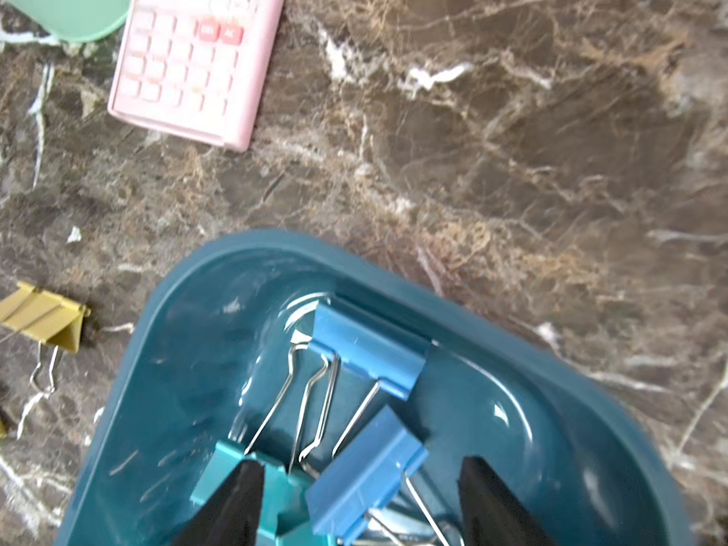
Operator: Relative to the photo, should the yellow clip at (37, 312) be pushed down or up so it arrives at the blue clip at (357, 484)?
[1] up
[2] down
Robot: 2
Operator: Could you work out how the yellow clip at (37, 312) must move to reach the dark teal storage box at (500, 403), in terms of the camera's left/right, up/down and forward/back?
[1] left: 24.8 cm, then up: 3.4 cm, then back: 4.7 cm
[2] right: 24.8 cm, then up: 3.4 cm, then back: 4.7 cm
[3] right: 24.8 cm, then down: 3.4 cm, then back: 4.7 cm
[4] left: 24.8 cm, then down: 3.4 cm, then back: 4.7 cm
Robot: 3
Operator: Is the yellow clip at (37, 312) narrow enough relative to a 5.3 cm gripper opening?
[1] Yes
[2] No
Robot: 1
Operator: Relative to the blue clip at (357, 484), tell me if the yellow clip at (37, 312) is right or left in the image.
[1] left
[2] right
Robot: 1
